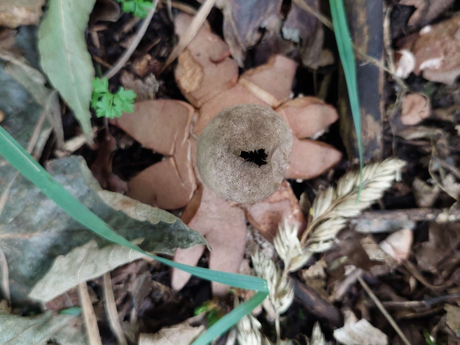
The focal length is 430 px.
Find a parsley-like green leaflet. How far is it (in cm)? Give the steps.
Location: (111, 100)
Endpoints: (92, 93), (133, 108)
Apparent span = √((133 - 92)² + (108 - 93)²) = 44 px
True span ≈ 1.4 cm
Distance from the camera = focal length · true span / apparent span = 430 · 1.4 / 44 = 13.7 cm
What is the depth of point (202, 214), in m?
0.14
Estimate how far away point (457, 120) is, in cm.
15.1
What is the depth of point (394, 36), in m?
0.15
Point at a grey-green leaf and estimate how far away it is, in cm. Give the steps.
Location: (81, 268)
Endpoints: (29, 294), (142, 238)
Apparent span = √((142 - 29)² + (294 - 238)²) = 126 px
True span ≈ 3.8 cm
Distance from the camera = focal length · true span / apparent span = 430 · 3.8 / 126 = 13.0 cm
